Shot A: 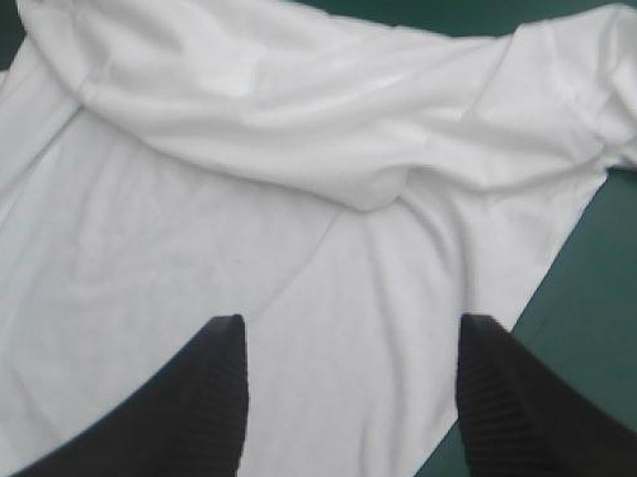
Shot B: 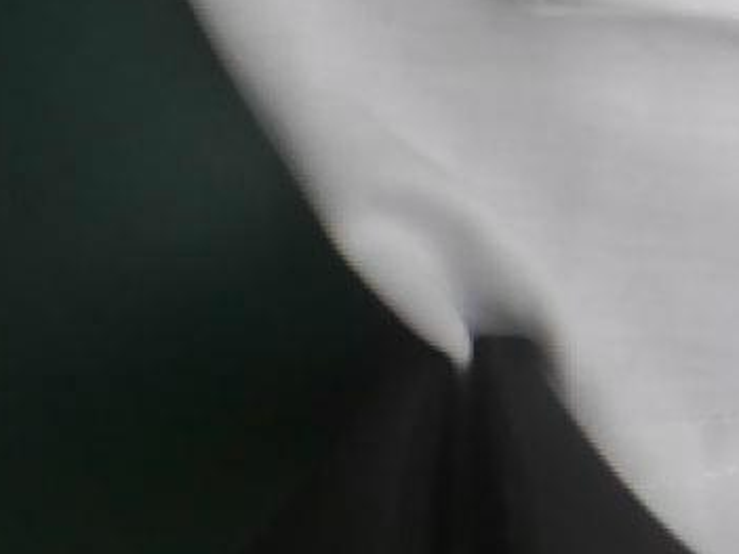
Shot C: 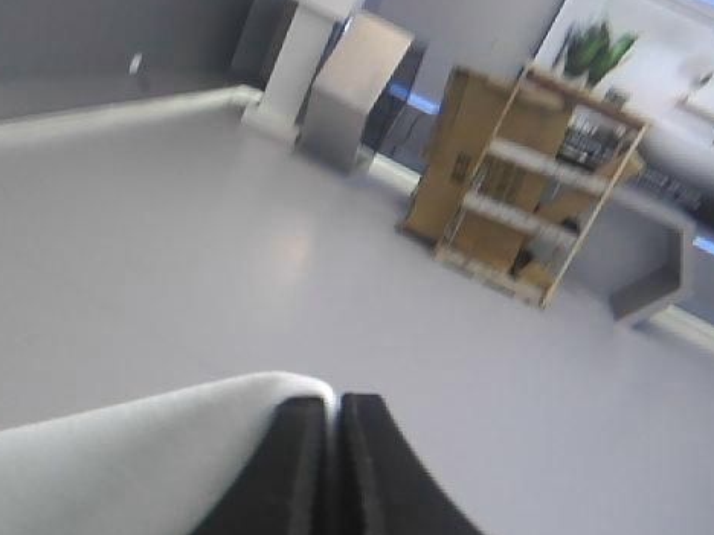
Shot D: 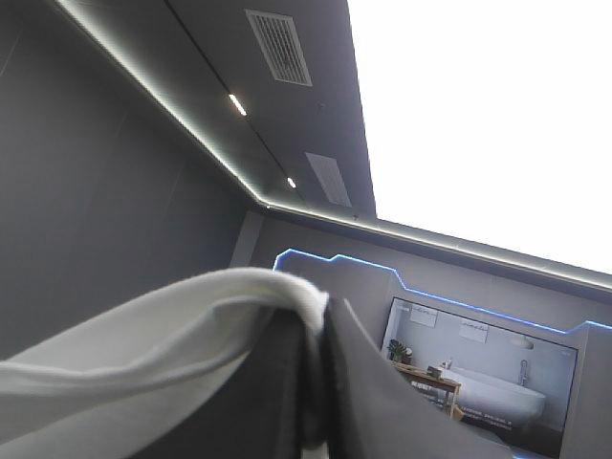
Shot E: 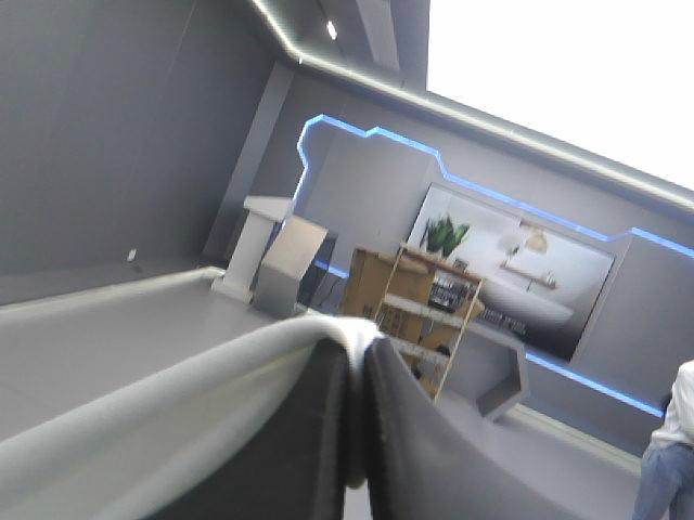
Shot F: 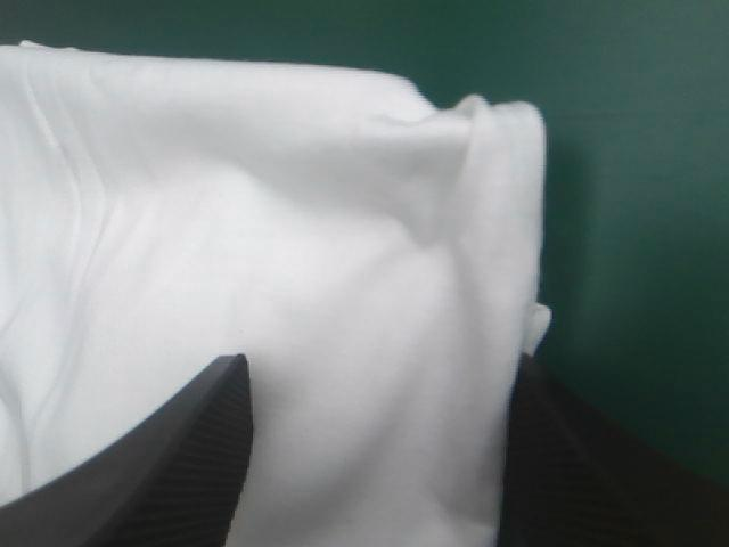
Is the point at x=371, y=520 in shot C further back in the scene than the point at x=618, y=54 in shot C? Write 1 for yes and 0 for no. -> 0
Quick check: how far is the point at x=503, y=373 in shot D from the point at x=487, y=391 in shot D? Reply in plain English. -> distance from the point at x=503, y=373 in shot D to the point at x=487, y=391 in shot D is roughly 304 mm
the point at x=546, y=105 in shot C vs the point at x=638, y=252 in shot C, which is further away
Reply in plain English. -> Comparing how far the point at x=546, y=105 in shot C and the point at x=638, y=252 in shot C are from the camera, the farther is the point at x=638, y=252 in shot C.
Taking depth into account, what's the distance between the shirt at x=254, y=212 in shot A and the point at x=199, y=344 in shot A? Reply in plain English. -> distance from the shirt at x=254, y=212 in shot A to the point at x=199, y=344 in shot A is roughly 328 mm
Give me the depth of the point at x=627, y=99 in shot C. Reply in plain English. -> The estimated depth of the point at x=627, y=99 in shot C from the camera is 5936 mm.
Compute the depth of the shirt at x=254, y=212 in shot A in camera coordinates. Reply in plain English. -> Judging by eye, the shirt at x=254, y=212 in shot A is 432 mm from the camera.
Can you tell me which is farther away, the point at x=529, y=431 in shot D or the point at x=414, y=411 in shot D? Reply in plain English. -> Between the point at x=529, y=431 in shot D and the point at x=414, y=411 in shot D, the one lying at greater depth is the point at x=529, y=431 in shot D.
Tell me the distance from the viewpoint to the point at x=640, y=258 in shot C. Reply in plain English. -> The camera is separated from the point at x=640, y=258 in shot C by 5719 mm.
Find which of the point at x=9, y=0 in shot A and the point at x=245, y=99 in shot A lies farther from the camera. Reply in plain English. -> Between the point at x=245, y=99 in shot A and the point at x=9, y=0 in shot A, the one that lies farther from the camera is the point at x=9, y=0 in shot A.
